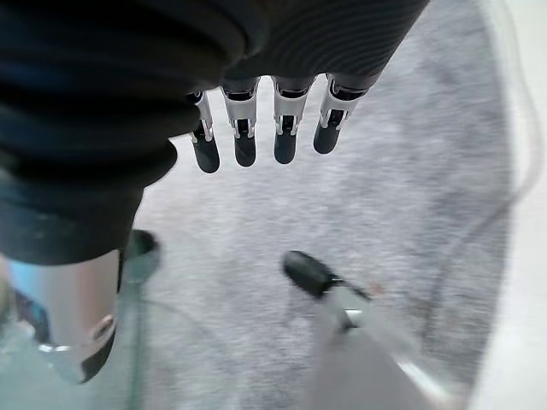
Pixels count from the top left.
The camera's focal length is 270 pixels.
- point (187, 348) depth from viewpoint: 60.4 cm.
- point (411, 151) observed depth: 63.1 cm.
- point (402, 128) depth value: 64.8 cm.
